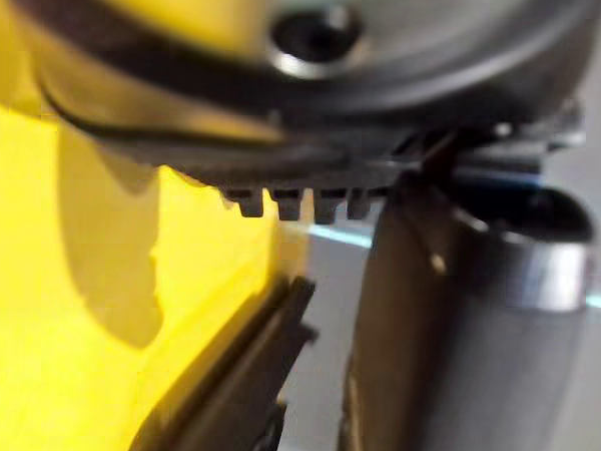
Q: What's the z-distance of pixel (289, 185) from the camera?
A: Depth: 85 mm.
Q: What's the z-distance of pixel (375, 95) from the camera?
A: Depth: 46 mm.
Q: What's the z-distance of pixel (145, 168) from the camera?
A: Depth: 111 mm.
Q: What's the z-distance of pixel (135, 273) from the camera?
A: Depth: 117 mm.
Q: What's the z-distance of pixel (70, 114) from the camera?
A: Depth: 56 mm.
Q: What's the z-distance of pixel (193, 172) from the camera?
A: Depth: 72 mm.
